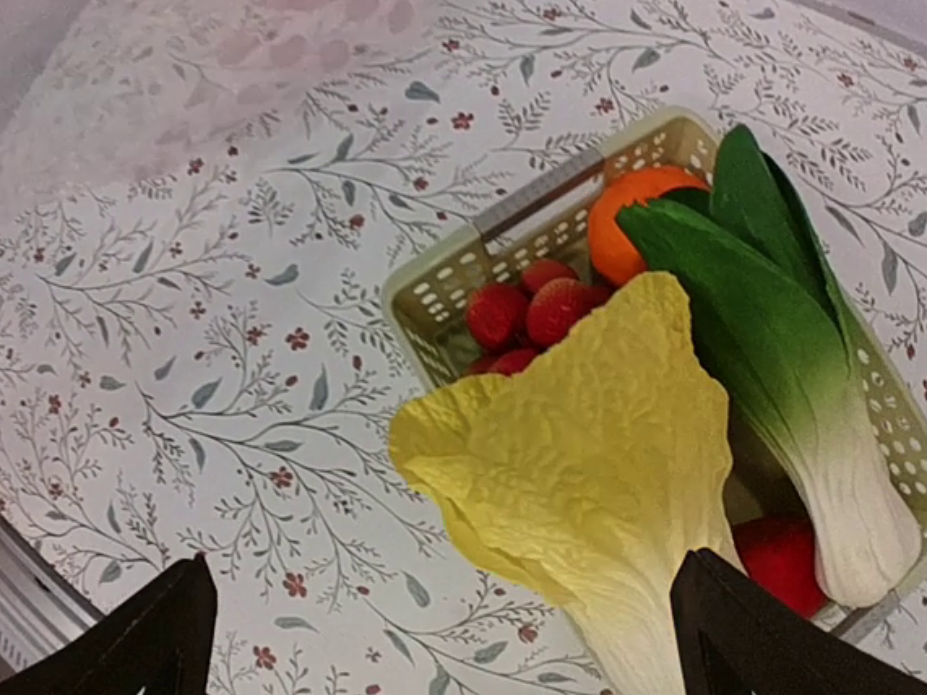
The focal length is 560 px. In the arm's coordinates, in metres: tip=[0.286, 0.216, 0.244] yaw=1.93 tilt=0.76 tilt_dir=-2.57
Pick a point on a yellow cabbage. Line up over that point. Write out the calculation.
Yellow cabbage: at (575, 473)
Where the gripper would land: (491, 539)
Error right in the image ≈ 0.027 m
Error up in the image ≈ 0.022 m
Image right, in the arm's axes = (cos(yaw), sin(yaw)) = (cos(1.93), sin(1.93)) = (-0.352, 0.936)
Image up, in the arm's axes = (-sin(yaw), cos(yaw)) = (-0.936, -0.352)
Move = error right × image right + error up × image up = 0.027 × (-0.352, 0.936) + 0.022 × (-0.936, -0.352) = (-0.030, 0.018) m
Target = tip + move = (0.286, 0.216) + (-0.030, 0.018) = (0.256, 0.234) m
Distance to move = √((-0.030)² + 0.018²) = 0.035 m
Lined up before moving (within 0.02 m)? 0.035 ≥ 0.02, so no
